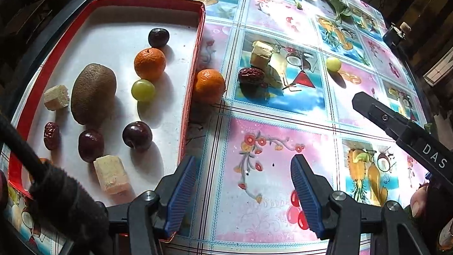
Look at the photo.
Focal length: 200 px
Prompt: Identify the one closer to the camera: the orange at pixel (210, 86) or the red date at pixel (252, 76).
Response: the orange

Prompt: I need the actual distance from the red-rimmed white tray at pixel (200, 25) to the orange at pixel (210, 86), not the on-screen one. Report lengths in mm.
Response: approx. 109 millimetres

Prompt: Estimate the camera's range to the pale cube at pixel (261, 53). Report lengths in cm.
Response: approx. 22.6 centimetres

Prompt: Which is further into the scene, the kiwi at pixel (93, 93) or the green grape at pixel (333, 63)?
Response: the green grape

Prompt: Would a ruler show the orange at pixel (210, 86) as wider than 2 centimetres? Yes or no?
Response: yes

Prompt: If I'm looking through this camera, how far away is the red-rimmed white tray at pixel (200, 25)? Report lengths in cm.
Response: approx. 23.8 centimetres

